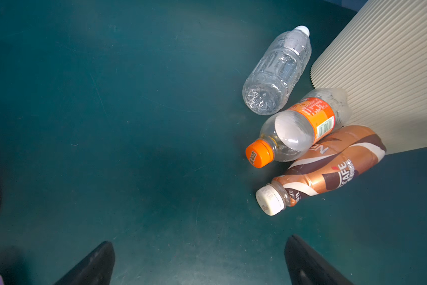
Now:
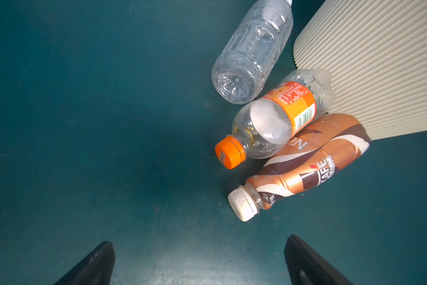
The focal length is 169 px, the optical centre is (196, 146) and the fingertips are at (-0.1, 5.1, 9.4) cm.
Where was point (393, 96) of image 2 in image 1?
[402, 112]
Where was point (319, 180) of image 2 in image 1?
[340, 181]
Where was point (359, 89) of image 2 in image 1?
[372, 106]
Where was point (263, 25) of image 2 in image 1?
[287, 52]
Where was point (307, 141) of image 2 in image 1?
[328, 146]
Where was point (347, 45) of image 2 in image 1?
[359, 69]
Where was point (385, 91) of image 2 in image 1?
[395, 107]
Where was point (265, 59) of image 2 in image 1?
[289, 78]
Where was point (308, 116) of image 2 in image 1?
[328, 126]
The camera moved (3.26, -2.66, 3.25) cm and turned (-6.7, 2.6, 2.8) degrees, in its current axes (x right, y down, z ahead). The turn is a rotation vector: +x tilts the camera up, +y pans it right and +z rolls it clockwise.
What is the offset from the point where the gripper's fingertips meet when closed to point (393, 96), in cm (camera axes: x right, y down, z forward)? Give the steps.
Match in image 1: (402, 112)
Lens distortion: small
With the camera's turn undone = (402, 112) rotated by (6.7, -2.6, -2.8) degrees = (388, 83)
Disparity in y = 83 - 96 = -13 px
Pixels from centre = 83 - 146 = -63 px
Depth = (focal length × move down - pixels from centre × move ahead) / disparity = (169 × (-2.66) - (-63) × 3.25) / (-13) = (-449.54 - (-204.75)) / (-13) = -244.79 / (-13) = 18.8 cm
Right of the camera ≈ 21.9 cm
Down from the camera ≈ -5.3 cm
From the fingertips = (right, down, depth) - fingertips = (21.9, -5.3, 18.8) - (-0.1, 5.1, 9.4) = (22.0, -10.4, 9.4) cm
Would the fingertips close on that exact spot? no
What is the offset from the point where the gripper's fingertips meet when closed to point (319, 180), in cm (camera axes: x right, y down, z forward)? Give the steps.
Match in image 1: (340, 181)
Lens distortion: small
With the camera's turn undone = (340, 181) rotated by (6.7, -2.6, -2.8) degrees = (326, 153)
Disparity in y = 153 - 180 = -27 px
Pixels from centre = 153 - 146 = 7 px
Depth = (focal length × move down - pixels from centre × move ahead) / disparity = (169 × (-2.66) - 7 × 3.25) / (-27) = (-449.54 - 22.75) / (-27) = -472.29 / (-27) = 17.5 cm
Right of the camera ≈ 12.7 cm
Down from the camera ≈ 3.2 cm
From the fingertips = (right, down, depth) - fingertips = (12.7, 3.2, 17.5) - (-0.1, 5.1, 9.4) = (12.8, -1.9, 8.1) cm
Would the fingertips close on that exact spot? no
